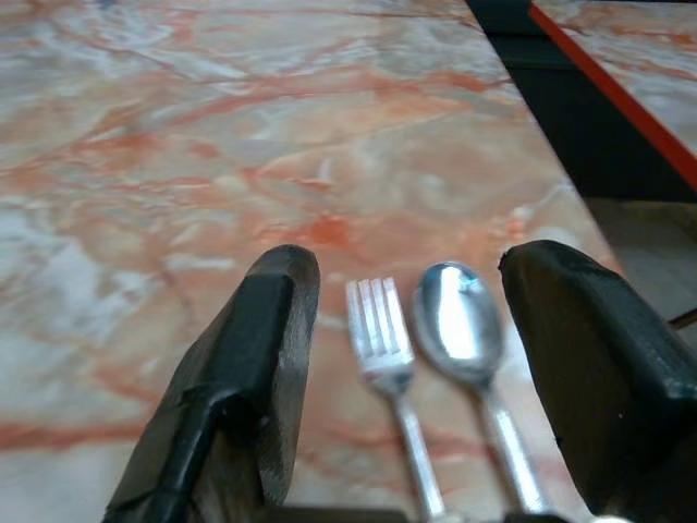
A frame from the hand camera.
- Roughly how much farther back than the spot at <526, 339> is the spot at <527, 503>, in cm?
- around 5.0 cm
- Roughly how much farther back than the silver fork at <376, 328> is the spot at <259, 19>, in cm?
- around 30.9 cm
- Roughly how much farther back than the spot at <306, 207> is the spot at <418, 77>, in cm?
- around 14.2 cm
